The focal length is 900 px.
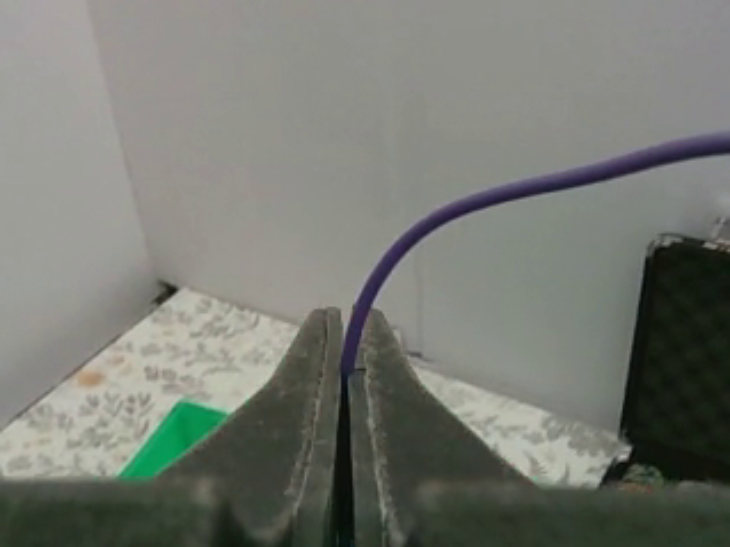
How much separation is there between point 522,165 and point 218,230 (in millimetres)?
423

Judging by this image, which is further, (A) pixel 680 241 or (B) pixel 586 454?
(B) pixel 586 454

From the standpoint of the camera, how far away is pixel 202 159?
104.6 centimetres

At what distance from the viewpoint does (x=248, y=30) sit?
91.0 centimetres

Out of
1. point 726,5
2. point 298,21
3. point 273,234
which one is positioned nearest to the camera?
point 726,5

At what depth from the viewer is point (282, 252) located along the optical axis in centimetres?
105.8

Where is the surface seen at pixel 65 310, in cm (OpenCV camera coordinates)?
(-36.6, 4.3, 109.6)

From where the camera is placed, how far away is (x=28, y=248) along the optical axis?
3.351 feet

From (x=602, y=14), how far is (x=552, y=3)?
43mm

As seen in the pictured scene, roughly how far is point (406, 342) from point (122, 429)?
323 mm

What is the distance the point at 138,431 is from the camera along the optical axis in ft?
3.161

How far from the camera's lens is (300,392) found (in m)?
0.105

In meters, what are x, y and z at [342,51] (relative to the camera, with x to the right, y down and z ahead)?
(-0.023, -0.217, 0.866)

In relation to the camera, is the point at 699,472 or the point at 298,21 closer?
the point at 699,472

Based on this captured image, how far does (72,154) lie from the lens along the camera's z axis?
103.9cm

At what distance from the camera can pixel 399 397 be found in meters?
0.103

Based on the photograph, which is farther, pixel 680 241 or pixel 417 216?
pixel 417 216

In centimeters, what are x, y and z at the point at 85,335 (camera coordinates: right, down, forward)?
(-35.1, 7.6, 113.3)

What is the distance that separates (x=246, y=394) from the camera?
99.8 centimetres

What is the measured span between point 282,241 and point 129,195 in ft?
0.756

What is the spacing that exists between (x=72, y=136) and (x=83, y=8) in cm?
14.7

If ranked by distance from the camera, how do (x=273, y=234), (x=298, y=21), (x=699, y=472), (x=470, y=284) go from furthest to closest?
(x=273, y=234) > (x=470, y=284) > (x=298, y=21) > (x=699, y=472)
